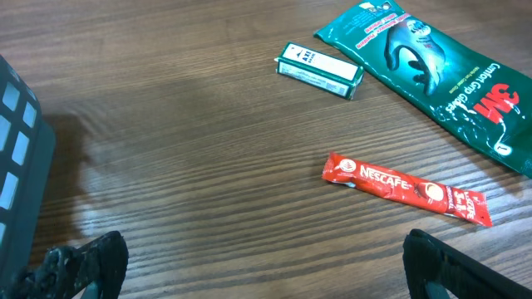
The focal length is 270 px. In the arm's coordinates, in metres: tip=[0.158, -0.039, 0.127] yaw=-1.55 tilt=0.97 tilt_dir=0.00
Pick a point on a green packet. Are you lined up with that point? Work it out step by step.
Green packet: at (466, 90)
Spot straight below the gripper: (261, 276)
Gap right in the picture ≈ 0.229 m
Gap up in the picture ≈ 0.192 m
Picture right, in the arm's axes = (cos(yaw), sin(yaw)) = (cos(-1.55), sin(-1.55)) = (0.021, -1.000)
Picture up, in the arm's axes = (-sin(yaw), cos(yaw)) = (1.000, 0.021)
Move = gap right × picture right + gap up × picture up = 0.229 × (0.021, -1.000) + 0.192 × (1.000, 0.021) = (0.197, -0.225) m
Goal = tip + move = (0.158, -0.039) + (0.197, -0.225) = (0.355, -0.264) m
Distance to move = √(0.197² + (-0.225)²) = 0.299 m
Lined up (within 0.02 m)? 0.299 ≥ 0.02, so no
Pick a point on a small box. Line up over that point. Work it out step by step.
Small box: at (305, 65)
Spot straight below the gripper: (261, 276)
Gap right in the picture ≈ 0.044 m
Gap up in the picture ≈ 0.213 m
Picture right, in the arm's axes = (cos(yaw), sin(yaw)) = (cos(-1.55), sin(-1.55)) = (0.021, -1.000)
Picture up, in the arm's axes = (-sin(yaw), cos(yaw)) = (1.000, 0.021)
Move = gap right × picture right + gap up × picture up = 0.044 × (0.021, -1.000) + 0.213 × (1.000, 0.021) = (0.214, -0.040) m
Goal = tip + move = (0.158, -0.039) + (0.214, -0.040) = (0.372, -0.079) m
Distance to move = √(0.214² + (-0.040)²) = 0.218 m
Lined up to begin with (within 0.02 m)? 0.218 ≥ 0.02, so no
